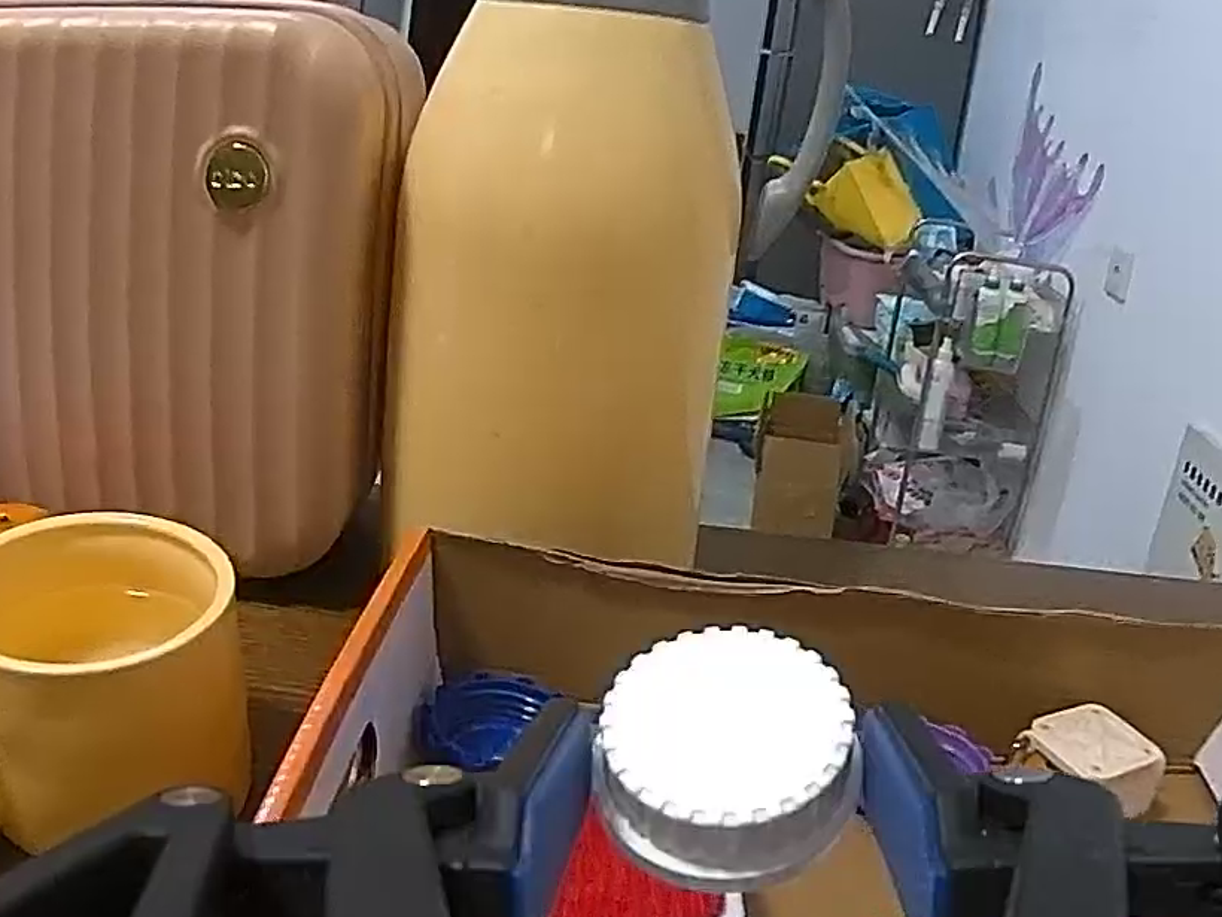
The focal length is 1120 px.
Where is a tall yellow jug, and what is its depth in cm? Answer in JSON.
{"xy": [574, 251], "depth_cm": 39.6}
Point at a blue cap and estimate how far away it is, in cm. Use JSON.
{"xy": [477, 713], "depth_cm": 36.1}
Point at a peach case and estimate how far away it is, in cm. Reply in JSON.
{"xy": [67, 266], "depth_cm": 37.2}
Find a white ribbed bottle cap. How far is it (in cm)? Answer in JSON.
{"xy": [730, 758], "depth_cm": 14.2}
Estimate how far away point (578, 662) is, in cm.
39.2
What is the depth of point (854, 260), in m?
2.648
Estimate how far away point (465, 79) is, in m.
0.390
